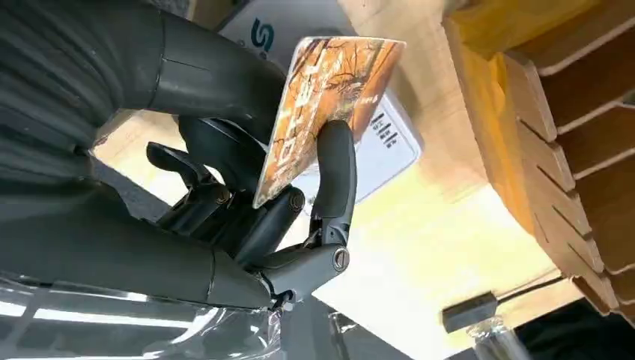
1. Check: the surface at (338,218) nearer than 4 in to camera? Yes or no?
no
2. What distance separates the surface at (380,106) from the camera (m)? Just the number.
0.202
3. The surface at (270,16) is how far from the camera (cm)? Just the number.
17.4
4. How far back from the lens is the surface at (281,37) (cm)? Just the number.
18.1
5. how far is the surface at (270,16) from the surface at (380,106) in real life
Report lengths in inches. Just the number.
3.2
